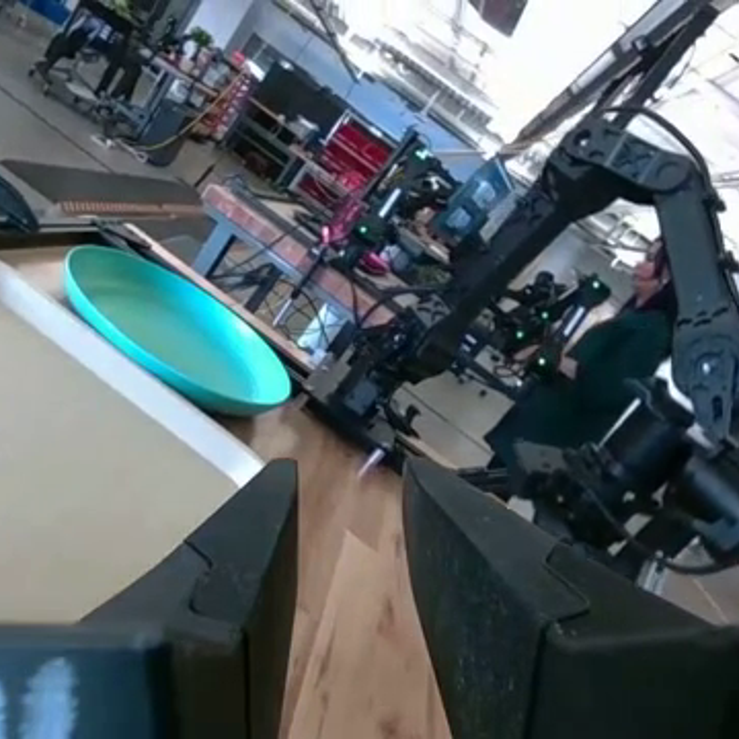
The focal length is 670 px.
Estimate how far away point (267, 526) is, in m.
0.079
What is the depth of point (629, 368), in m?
1.985
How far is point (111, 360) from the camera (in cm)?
52.8
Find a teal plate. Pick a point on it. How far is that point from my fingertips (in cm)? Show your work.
Where the fingertips would meet: at (359, 491), depth: about 11.0 cm
Teal plate: at (167, 325), depth: about 70.2 cm
Ahead = object depth - fingertip depth = 70.2 - 11.0 = 59.2 cm
Right of the fingertips: about -14.8 cm
Down from the fingertips: about -7.2 cm
Distance = sqrt(ahead^2 + right^2 + down^2) = sqrt(59.2^2 + (-14.8)^2 + (-7.2)^2) = 61.4 cm
